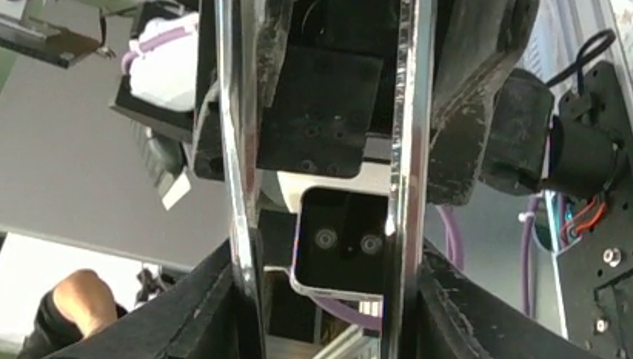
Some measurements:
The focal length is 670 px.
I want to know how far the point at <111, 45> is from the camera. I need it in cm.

92 centimetres

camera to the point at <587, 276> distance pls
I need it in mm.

545 millimetres

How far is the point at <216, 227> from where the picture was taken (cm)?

246 centimetres

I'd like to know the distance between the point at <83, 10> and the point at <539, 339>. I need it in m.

0.86 metres

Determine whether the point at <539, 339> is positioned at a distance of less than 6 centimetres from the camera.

no

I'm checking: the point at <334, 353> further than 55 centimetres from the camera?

yes

